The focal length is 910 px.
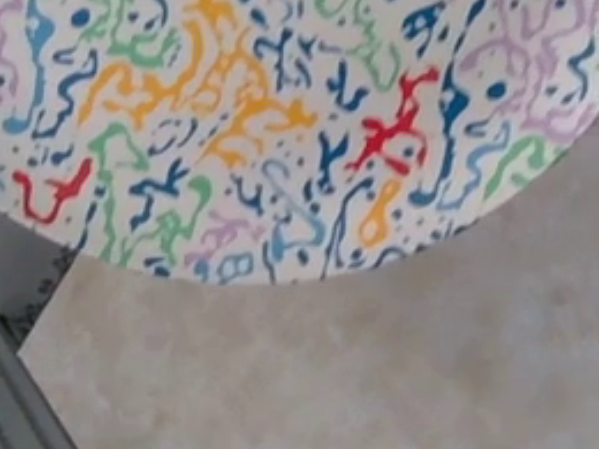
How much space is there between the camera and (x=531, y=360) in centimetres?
42.4

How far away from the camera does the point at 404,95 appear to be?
262 mm

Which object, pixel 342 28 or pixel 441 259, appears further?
pixel 441 259

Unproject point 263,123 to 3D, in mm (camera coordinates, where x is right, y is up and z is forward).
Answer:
(-10, 30, 267)

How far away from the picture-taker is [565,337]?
41.6cm

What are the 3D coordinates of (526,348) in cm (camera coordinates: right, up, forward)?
(10.7, -5.9, 42.8)

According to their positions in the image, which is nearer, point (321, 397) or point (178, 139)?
point (178, 139)

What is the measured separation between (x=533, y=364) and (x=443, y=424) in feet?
0.179

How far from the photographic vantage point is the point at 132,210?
0.894 ft

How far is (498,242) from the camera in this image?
1.500 feet

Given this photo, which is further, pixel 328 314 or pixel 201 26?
pixel 328 314

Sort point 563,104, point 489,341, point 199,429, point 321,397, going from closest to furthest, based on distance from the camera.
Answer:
point 563,104
point 489,341
point 321,397
point 199,429

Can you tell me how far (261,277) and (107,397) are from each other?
38.1cm

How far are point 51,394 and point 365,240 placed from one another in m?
0.454

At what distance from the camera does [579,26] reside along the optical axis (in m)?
0.250

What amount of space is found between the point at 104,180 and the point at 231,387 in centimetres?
29.7

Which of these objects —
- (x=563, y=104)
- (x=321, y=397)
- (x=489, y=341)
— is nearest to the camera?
(x=563, y=104)

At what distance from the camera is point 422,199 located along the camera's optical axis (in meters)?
0.267

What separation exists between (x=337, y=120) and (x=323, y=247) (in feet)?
0.124

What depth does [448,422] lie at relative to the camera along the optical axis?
44.2cm

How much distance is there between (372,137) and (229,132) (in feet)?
0.138

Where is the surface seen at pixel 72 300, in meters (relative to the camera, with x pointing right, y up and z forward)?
(-0.169, -0.056, 0.686)

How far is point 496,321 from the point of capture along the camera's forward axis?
1.454 ft
